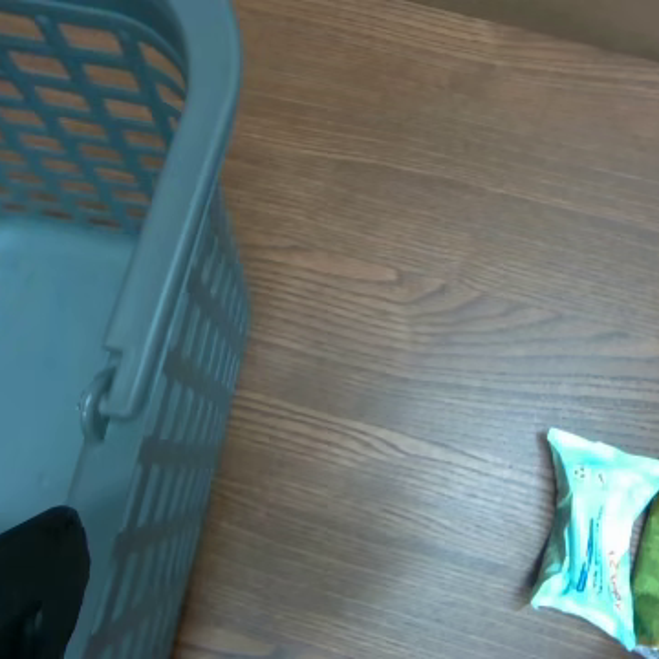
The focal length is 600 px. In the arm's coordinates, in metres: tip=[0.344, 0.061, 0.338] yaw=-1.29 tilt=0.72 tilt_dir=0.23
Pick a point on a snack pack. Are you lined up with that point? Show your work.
Snack pack: at (612, 478)
Going straight down, the gripper lands at: (367, 504)
Offset right in the image ≈ 0.172 m
Offset up in the image ≈ 0.018 m
Image right, in the arm's axes = (cos(yaw), sin(yaw)) = (cos(-1.29), sin(-1.29)) = (0.277, -0.961)
Image up, in the arm's axes = (-sin(yaw), cos(yaw)) = (0.961, 0.277)
Move = offset right × image right + offset up × image up = 0.172 × (0.277, -0.961) + 0.018 × (0.961, 0.277) = (0.065, -0.160) m
Goal = tip + move = (0.344, 0.061) + (0.065, -0.160) = (0.409, -0.099) m
Distance to move = √(0.065² + (-0.160)²) = 0.173 m
Lined up (within 0.02 m)? 0.173 ≥ 0.02, so no
